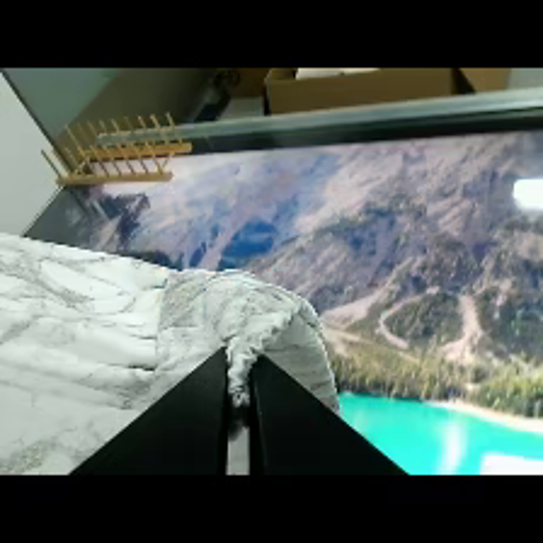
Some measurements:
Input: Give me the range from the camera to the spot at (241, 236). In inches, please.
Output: Roughly 40.4 in.
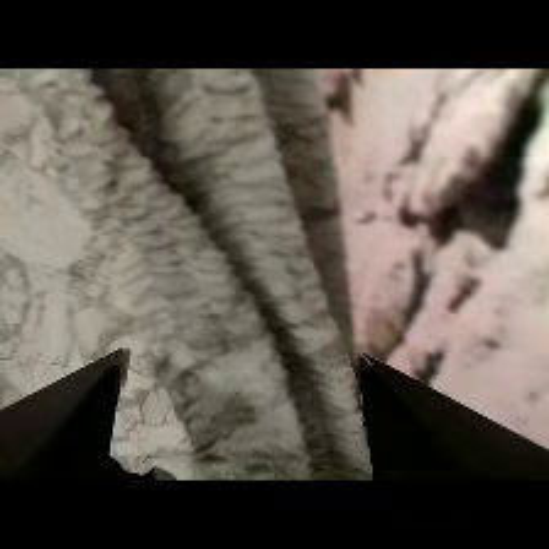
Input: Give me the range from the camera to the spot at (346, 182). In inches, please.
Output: Roughly 5.3 in.
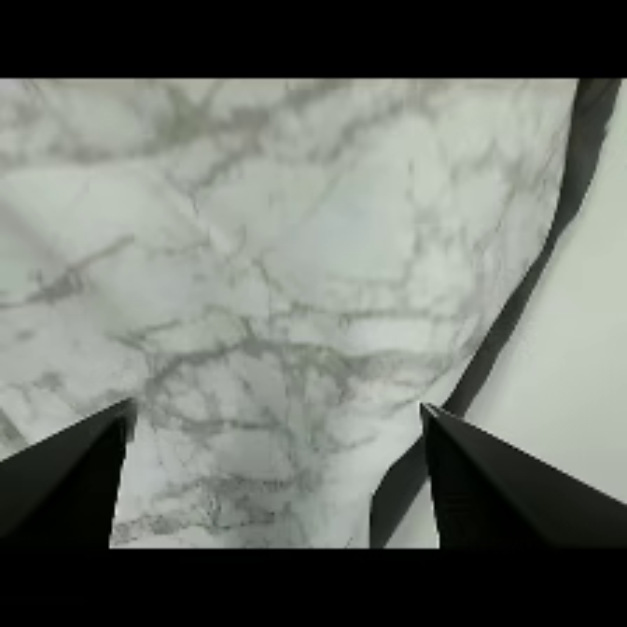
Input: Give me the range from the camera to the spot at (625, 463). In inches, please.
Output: Roughly 11.5 in.
